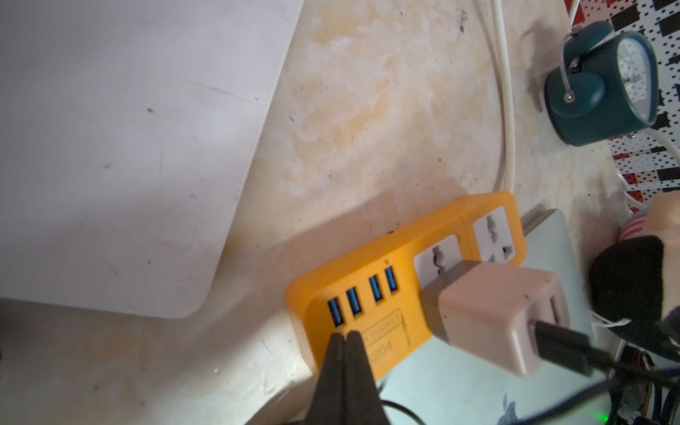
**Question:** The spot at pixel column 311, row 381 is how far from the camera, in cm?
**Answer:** It's 12.6 cm away.

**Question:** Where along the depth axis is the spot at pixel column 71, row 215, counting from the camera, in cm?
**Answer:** Depth: 8.0 cm.

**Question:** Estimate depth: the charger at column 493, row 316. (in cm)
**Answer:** It's roughly 9.0 cm from the lens.

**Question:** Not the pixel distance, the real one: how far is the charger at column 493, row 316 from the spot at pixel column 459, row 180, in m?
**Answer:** Close to 0.118 m.

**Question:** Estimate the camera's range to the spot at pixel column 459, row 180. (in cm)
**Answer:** Somewhere near 18.6 cm.

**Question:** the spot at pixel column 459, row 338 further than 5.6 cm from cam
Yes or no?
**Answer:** yes

